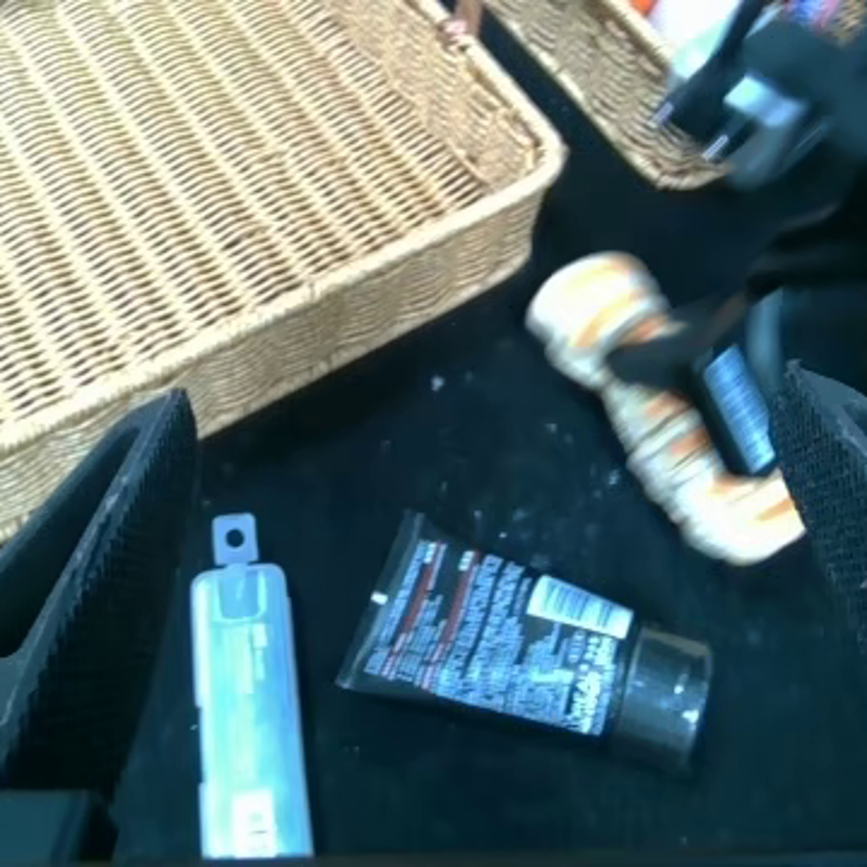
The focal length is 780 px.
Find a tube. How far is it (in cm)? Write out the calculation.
Position in the image: (487, 639)
Edge pixels: (372, 598), (696, 729)
Size in pixels = √((696 − 372)² + (729 − 598)²) = 349 px
Physical size ≈ 12.7 cm
Depth = focal length × physical size ÷ size in pixels = 780 × 12.7 ÷ 349 = 28.4 cm
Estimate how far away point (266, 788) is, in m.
0.27
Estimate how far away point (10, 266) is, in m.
0.36
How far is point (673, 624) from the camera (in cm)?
32.2
